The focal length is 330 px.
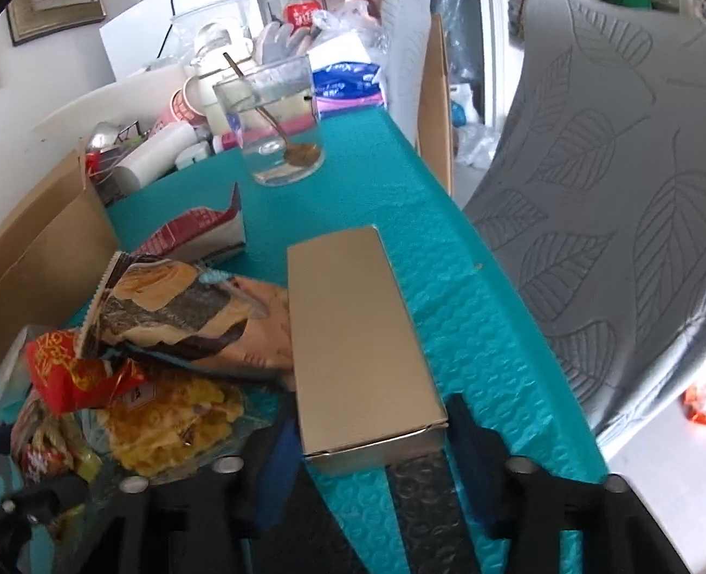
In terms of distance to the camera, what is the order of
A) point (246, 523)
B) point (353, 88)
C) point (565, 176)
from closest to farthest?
1. point (246, 523)
2. point (565, 176)
3. point (353, 88)

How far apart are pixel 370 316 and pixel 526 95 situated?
0.409 meters

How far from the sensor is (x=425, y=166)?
252mm

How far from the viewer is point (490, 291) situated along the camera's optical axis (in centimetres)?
15.9

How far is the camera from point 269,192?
28.4 cm

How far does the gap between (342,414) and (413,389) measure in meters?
0.023

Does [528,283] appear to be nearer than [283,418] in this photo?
No

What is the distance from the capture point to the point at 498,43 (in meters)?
1.292

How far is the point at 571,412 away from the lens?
10.6 cm

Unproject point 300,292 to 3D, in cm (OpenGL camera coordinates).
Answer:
(-2.1, -0.2, -13.4)

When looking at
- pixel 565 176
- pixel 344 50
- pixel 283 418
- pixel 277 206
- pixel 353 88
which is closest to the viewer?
pixel 283 418

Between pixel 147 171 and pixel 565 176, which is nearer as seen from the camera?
pixel 565 176

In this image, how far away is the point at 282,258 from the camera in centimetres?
21.4

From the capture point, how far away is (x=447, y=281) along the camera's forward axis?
0.561ft

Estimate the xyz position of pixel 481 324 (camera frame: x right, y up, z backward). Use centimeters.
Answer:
(6.0, -1.7, -14.8)

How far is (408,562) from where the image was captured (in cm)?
8.6

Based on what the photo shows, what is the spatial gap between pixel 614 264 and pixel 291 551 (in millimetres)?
326

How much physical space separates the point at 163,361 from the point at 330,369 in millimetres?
67

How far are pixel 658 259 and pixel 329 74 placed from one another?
16.64 inches

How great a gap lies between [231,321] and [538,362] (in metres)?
0.131

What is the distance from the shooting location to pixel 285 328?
14.0 centimetres

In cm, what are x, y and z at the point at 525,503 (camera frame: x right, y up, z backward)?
(3.7, -4.7, -5.4)

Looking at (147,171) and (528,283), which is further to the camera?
(147,171)
